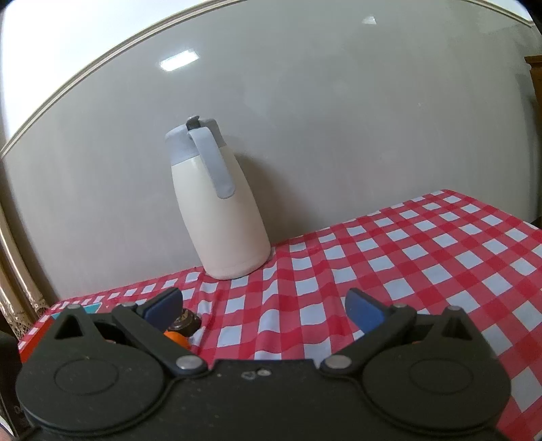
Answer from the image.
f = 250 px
How wide is the jug, so I know how far to open the claw? No need to be exact.
116 millimeters
The red-and-white tablecloth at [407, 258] and the jug: which is further from the camera?
The jug
